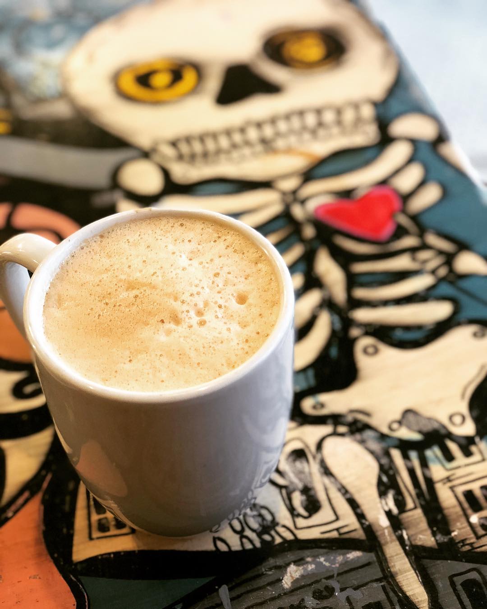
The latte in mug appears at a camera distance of 29.1 centimeters.
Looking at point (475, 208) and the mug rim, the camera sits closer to the mug rim.
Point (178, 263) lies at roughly 30.2 centimeters from the camera.
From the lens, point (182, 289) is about 29.5 centimeters away.
